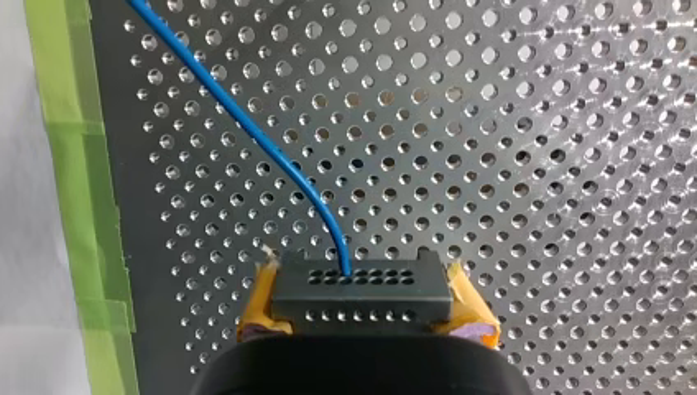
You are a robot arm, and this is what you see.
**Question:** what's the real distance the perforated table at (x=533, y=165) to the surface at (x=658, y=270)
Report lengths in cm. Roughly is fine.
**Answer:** roughly 11 cm

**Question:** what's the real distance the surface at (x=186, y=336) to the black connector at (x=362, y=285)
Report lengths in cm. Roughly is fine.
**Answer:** roughly 28 cm

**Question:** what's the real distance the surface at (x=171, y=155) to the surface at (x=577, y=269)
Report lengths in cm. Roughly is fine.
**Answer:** roughly 27 cm

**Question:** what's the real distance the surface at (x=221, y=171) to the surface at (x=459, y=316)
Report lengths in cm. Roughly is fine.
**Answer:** roughly 24 cm

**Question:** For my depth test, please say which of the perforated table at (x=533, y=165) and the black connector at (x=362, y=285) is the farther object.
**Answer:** the perforated table

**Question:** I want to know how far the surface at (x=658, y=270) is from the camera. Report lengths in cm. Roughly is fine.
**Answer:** roughly 31 cm

